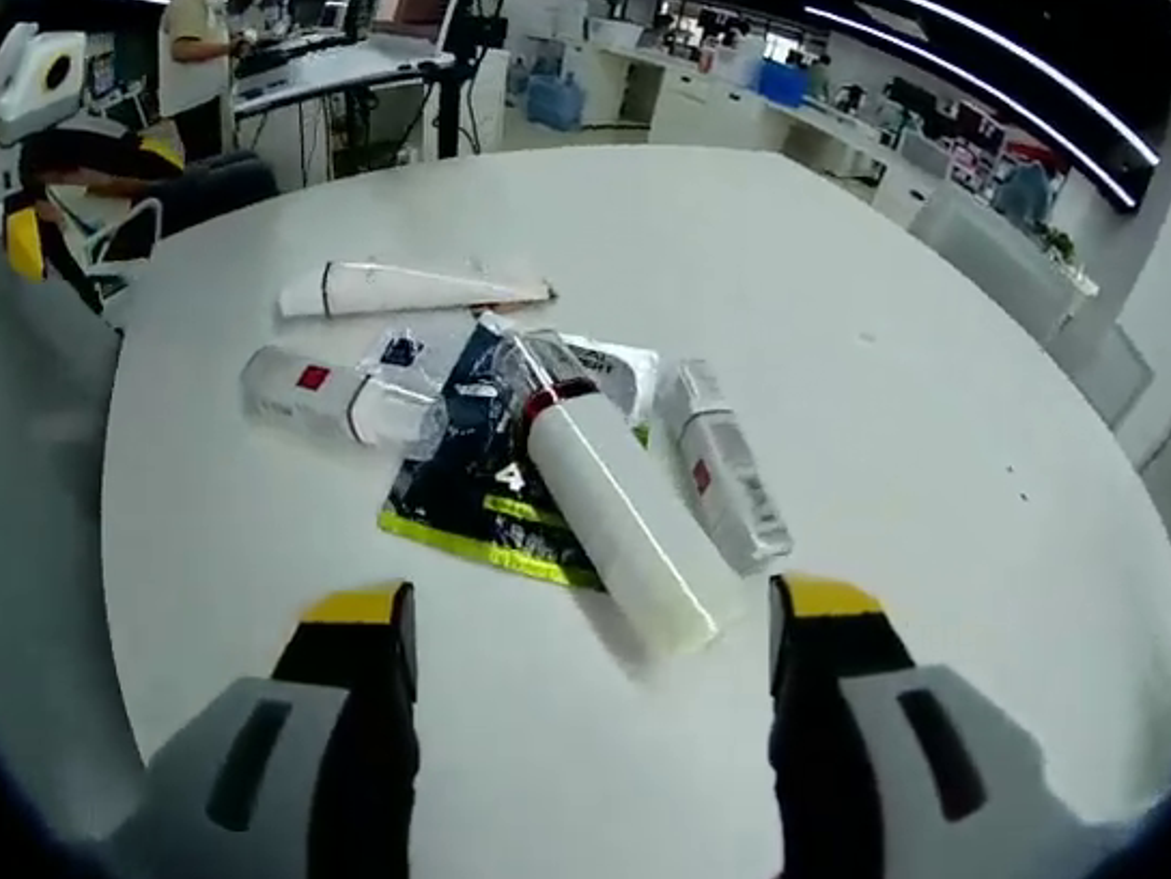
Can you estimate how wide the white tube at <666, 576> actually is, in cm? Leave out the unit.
4.3
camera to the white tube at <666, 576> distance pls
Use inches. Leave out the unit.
6.1
